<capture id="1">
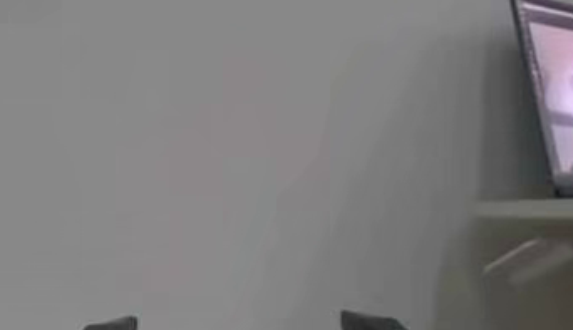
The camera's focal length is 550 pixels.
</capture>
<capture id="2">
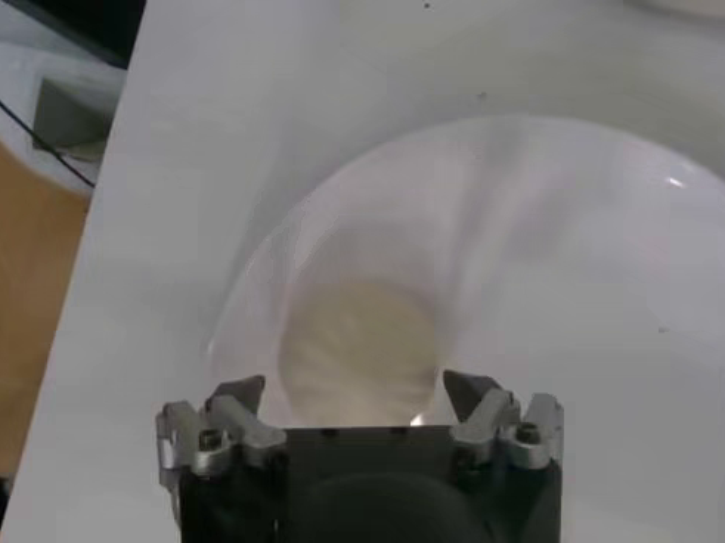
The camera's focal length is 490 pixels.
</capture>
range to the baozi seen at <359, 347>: 25 centimeters
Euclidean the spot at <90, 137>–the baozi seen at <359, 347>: 90 centimeters
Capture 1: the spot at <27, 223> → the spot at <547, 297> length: 65 centimeters
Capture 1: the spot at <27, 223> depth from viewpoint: 54 centimeters
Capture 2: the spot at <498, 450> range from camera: 15 centimeters
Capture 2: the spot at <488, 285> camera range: 26 centimeters
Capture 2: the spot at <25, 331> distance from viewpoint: 105 centimeters
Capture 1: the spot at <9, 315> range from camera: 53 centimeters
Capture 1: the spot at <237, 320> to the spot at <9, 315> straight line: 24 centimeters
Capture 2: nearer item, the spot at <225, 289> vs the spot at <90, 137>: the spot at <225, 289>
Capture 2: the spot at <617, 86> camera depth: 27 centimeters
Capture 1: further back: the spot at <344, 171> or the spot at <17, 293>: the spot at <344, 171>
